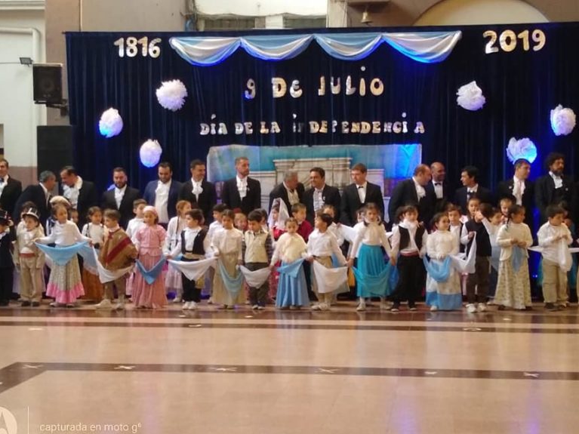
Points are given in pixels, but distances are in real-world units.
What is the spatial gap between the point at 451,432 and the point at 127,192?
7569mm

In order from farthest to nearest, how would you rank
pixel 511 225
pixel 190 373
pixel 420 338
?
pixel 511 225, pixel 420 338, pixel 190 373

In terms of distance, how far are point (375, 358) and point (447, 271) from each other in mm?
3157

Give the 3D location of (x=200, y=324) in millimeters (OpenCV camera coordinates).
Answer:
(-902, 1093, 9475)

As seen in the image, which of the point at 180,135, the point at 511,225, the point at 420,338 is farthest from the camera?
the point at 180,135

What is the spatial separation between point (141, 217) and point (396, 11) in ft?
17.3

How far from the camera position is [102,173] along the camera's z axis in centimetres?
1277

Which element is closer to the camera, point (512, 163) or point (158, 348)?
point (158, 348)

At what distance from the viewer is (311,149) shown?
40.6 ft

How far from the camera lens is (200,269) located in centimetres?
1080

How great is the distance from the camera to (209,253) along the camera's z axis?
10881 mm

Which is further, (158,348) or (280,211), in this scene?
(280,211)

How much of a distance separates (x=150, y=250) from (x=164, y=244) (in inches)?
7.9

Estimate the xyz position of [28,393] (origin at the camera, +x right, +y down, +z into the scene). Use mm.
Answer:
(-1744, 1179, 6243)

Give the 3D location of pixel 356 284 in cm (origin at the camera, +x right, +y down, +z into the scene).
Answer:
(81, 82, 1132)

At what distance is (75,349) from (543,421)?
4.12m

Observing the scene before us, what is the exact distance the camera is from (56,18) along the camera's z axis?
44.2 ft

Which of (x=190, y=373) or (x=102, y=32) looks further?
(x=102, y=32)

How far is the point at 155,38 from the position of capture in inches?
495

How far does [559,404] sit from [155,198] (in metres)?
7.18

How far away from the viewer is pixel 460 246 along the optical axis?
35.4 feet

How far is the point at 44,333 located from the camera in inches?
352

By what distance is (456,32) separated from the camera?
11.9m
